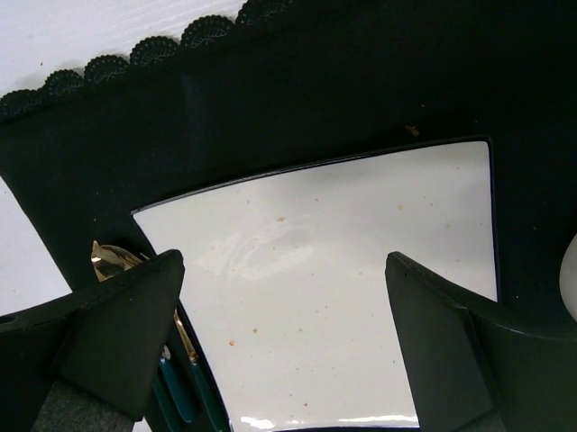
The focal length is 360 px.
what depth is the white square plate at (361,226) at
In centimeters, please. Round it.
22 cm

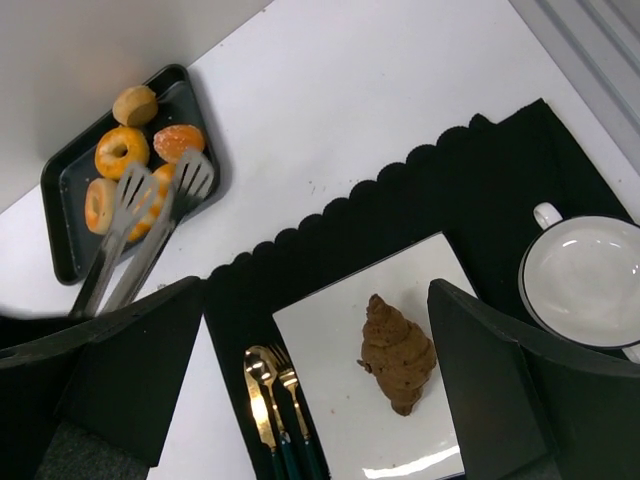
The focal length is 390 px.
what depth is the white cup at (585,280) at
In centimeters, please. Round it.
34 cm

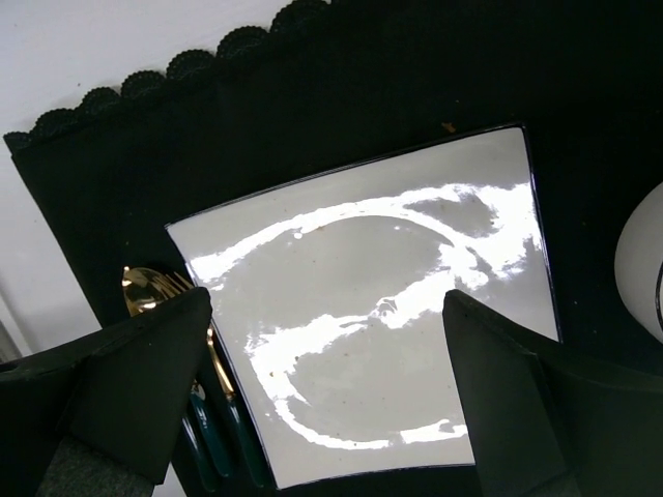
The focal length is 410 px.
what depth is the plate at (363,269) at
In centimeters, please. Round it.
25 cm

